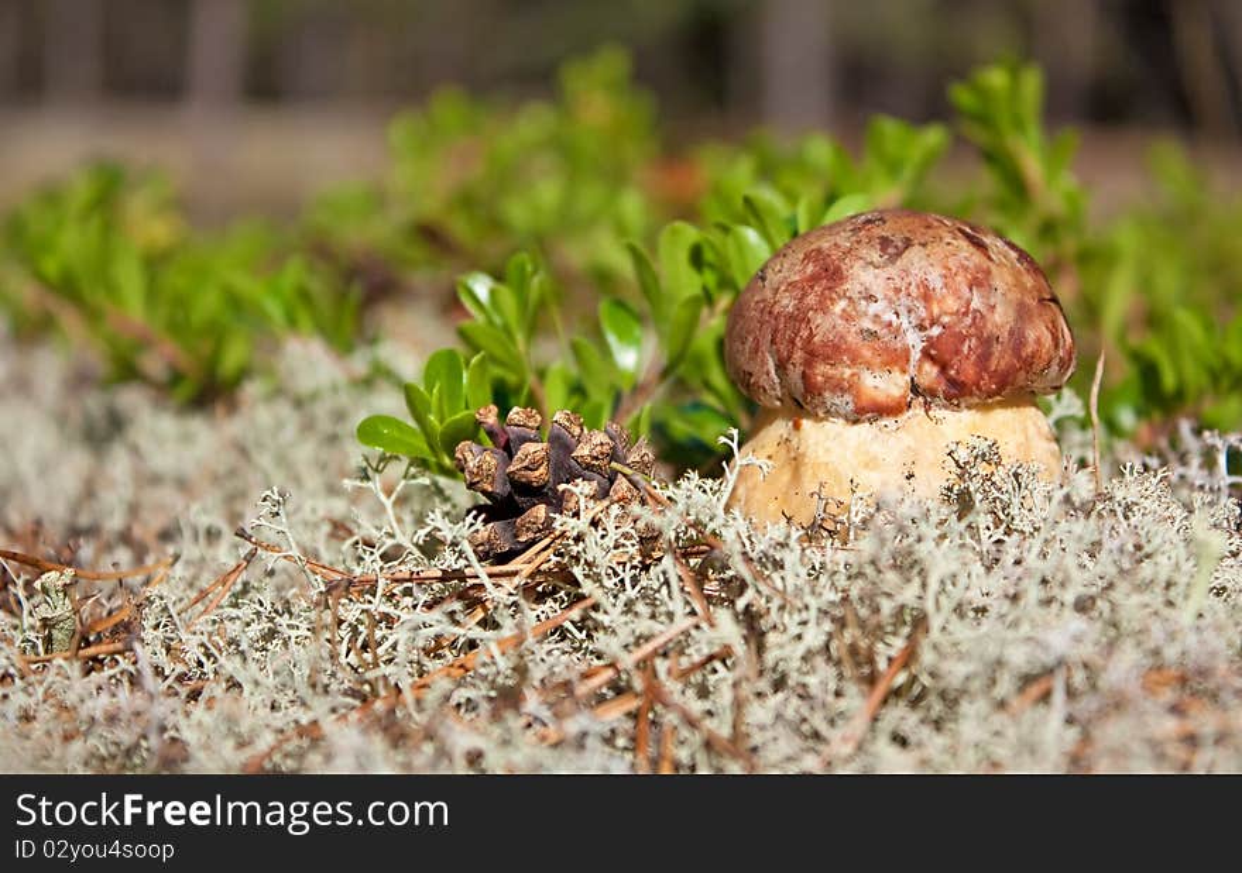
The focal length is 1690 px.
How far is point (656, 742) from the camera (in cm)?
31.1
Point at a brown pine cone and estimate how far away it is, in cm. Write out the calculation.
Pixel: (542, 473)
Opposite edges: (470, 490), (645, 442)
Size in the image = sqrt((645 - 470)**2 + (490 - 442)**2) = 181 px
True size ~ 3.7 cm
Distance = focal length * true size / size in the image = 1690 * 3.7 / 181 = 34.5 cm
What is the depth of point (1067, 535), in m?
0.33
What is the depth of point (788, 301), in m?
0.34
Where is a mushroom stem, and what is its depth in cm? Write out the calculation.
Pixel: (875, 456)
Opposite edges: (737, 481), (1050, 428)
Size in the image = sqrt((1050 - 737)**2 + (481 - 428)**2) = 317 px
True size ~ 6.5 cm
Distance = focal length * true size / size in the image = 1690 * 6.5 / 317 = 34.7 cm
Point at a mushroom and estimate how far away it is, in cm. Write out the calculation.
Pixel: (891, 360)
Opposite edges: (755, 419), (1052, 292)
Size in the image = sqrt((1052 - 755)**2 + (419 - 292)**2) = 323 px
True size ~ 6.5 cm
Distance = focal length * true size / size in the image = 1690 * 6.5 / 323 = 34.0 cm
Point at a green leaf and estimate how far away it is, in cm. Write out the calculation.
Pixel: (623, 336)
Opposite edges: (613, 298), (632, 384)
Size in the image = sqrt((632 - 613)**2 + (384 - 298)**2) = 88 px
True size ~ 2.1 cm
Distance = focal length * true size / size in the image = 1690 * 2.1 / 88 = 40.3 cm
